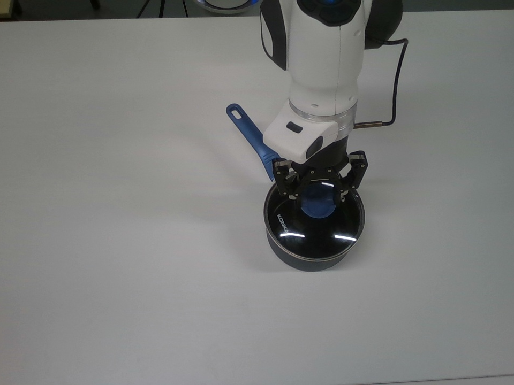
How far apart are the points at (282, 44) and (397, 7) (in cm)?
15.6
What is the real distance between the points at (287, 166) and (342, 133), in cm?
11.6
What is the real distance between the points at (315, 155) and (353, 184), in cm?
11.8
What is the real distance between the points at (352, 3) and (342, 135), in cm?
16.6
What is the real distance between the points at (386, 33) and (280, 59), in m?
0.14
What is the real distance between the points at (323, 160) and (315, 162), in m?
0.01
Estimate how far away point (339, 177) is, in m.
0.72
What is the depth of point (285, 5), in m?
0.55
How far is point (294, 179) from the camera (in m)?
0.74
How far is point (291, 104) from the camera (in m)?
0.59
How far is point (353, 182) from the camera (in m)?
0.72
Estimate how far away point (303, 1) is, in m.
0.50
